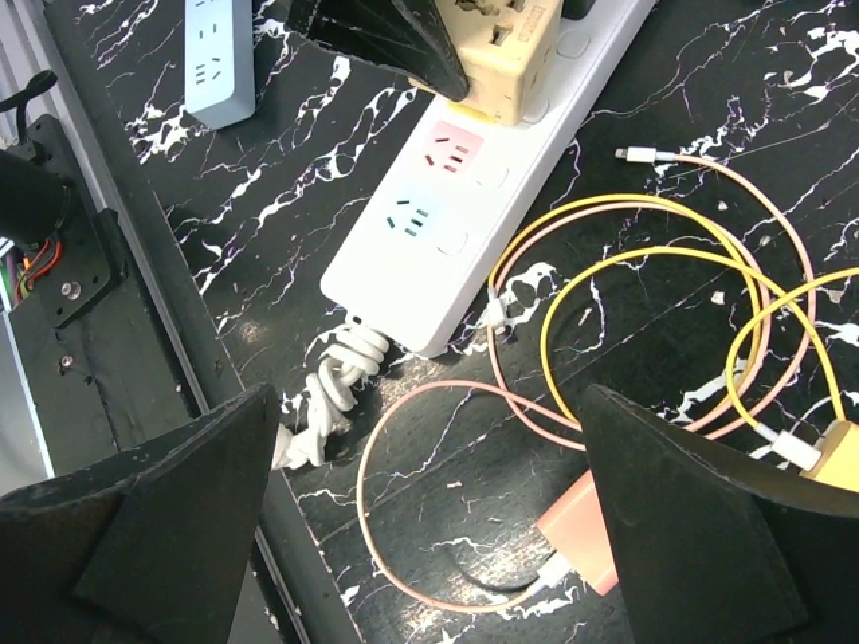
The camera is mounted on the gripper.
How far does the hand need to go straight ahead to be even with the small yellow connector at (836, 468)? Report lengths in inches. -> 0.3 inches
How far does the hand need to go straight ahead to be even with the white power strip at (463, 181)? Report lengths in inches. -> 6.4 inches
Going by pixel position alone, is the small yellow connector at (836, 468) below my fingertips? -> yes
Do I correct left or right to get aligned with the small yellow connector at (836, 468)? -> right
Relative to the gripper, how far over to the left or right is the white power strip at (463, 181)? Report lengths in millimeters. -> right 18 millimeters
